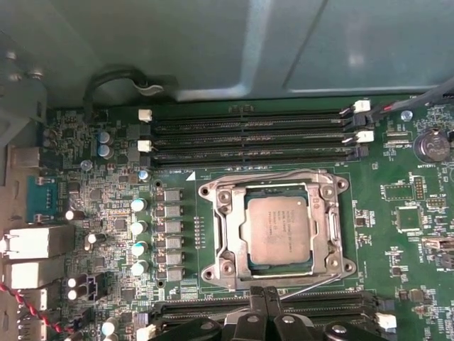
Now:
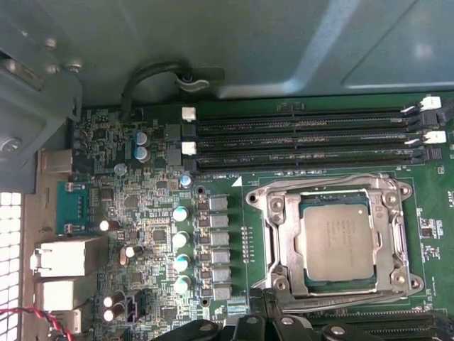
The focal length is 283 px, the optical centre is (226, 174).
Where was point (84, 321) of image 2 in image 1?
[50, 300]
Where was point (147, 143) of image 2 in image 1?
[110, 141]
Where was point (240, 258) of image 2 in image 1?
[192, 245]
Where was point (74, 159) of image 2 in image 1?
[41, 155]
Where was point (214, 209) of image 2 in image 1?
[169, 201]
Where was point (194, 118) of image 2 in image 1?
[149, 119]
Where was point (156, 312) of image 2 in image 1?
[117, 293]
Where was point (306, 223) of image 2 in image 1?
[251, 213]
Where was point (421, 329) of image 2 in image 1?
[352, 307]
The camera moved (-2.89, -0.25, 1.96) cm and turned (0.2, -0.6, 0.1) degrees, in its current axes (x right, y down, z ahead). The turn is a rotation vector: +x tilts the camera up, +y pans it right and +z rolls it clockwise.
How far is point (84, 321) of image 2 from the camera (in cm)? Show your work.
In image 1: (50, 300)
Lens distortion: small
Without the rotation = (50, 300) rotated by (-0.2, 0.6, -0.1) degrees = (54, 301)
Parallax in x = 54 − 84 = -30 px
Pixels from centre = 54 − 226 = -172 px
Depth = (focal length × move right − pixels from centre × move ahead) ÷ parallax = (283 × (-2.89) − (-172) × 1.96) ÷ (-30) = (-817.87 − (-337.12)) ÷ (-30) = -480.75 ÷ (-30) = 16.0 cm
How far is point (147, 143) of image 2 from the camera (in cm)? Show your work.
In image 1: (110, 141)
Lens distortion: small
Without the rotation = (110, 141) rotated by (-0.2, 0.6, -0.1) degrees = (113, 142)
Parallax in x = 113 − 147 = -34 px
Pixels from centre = 113 − 226 = -113 px
Depth = (focal length × move right − pixels from centre × move ahead) ÷ parallax = (283 × (-2.89) − (-113) × 1.96) ÷ (-34) = (-817.87 − (-221.48)) ÷ (-34) = -596.39 ÷ (-34) = 17.5 cm
